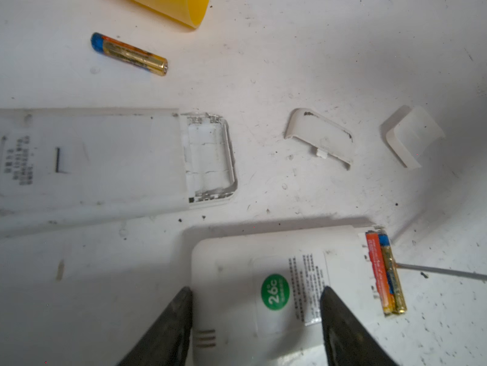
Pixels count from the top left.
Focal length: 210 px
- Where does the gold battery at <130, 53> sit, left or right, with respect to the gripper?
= left
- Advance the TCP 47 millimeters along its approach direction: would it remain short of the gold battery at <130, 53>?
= yes
